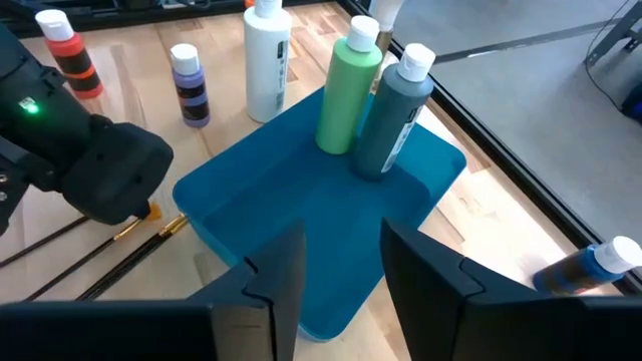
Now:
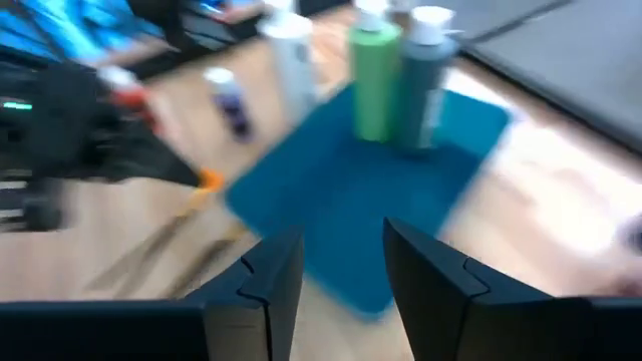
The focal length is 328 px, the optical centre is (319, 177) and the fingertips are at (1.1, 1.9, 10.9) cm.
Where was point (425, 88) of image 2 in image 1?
[403, 121]
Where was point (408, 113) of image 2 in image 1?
[375, 137]
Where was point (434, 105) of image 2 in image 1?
[404, 136]
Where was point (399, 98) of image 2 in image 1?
[370, 121]
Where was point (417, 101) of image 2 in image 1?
[391, 130]
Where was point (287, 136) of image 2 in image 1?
[249, 133]
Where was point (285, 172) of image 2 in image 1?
[240, 170]
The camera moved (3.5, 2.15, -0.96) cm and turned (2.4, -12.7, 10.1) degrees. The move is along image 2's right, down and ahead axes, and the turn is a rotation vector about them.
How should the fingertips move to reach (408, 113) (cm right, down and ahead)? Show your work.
Same point in image 1: (375, 137)
Lens distortion: small
Without the rotation = (375, 137) rotated by (-2.4, 12.7, -10.1) degrees = (446, 132)
Parallax in x = 446 - 408 = 38 px
Pixels from centre = 446 - 319 = 127 px
Depth = (focal length * move right - pixels from centre * move ahead) / parallax = (328 * 3.5 - 127 * (-0.96)) / 38 = (1148 - (-121.92)) / 38 = 1269.92 / 38 = 33.4 cm
Right of the camera = (x - centre x) * depth / focal length = (408 - 319) * 33.4 / 328 = 9.1 cm
Down from the camera = (y - centre y) * depth / focal length = (113 - 177) * 33.4 / 328 = -6.5 cm
From the fingertips = (right, down, depth) - fingertips = (9.1, -6.5, 33.4) - (1.1, 1.9, 10.9) = (8.0, -8.4, 22.5) cm
Would closing now pinch that exact spot? no
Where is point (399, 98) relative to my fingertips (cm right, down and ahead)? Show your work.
Same point in image 1: (370, 121)
Lens distortion: small
Without the rotation = (370, 121) rotated by (-2.4, 12.7, -10.1) degrees = (437, 117)
Parallax in x = 437 - 399 = 38 px
Pixels from centre = 437 - 319 = 118 px
Depth = (focal length * move right - pixels from centre * move ahead) / parallax = (328 * 3.5 - 118 * (-0.96)) / 38 = (1148 - (-113.28)) / 38 = 1261.28 / 38 = 33.2 cm
Right of the camera = (x - centre x) * depth / focal length = (399 - 319) * 33.2 / 328 = 8.1 cm
Down from the camera = (y - centre y) * depth / focal length = (98 - 177) * 33.2 / 328 = -8.0 cm
From the fingertips = (right, down, depth) - fingertips = (8.1, -8.0, 33.2) - (1.1, 1.9, 10.9) = (7.0, -9.9, 22.3) cm
Would closing now pinch that exact spot? no
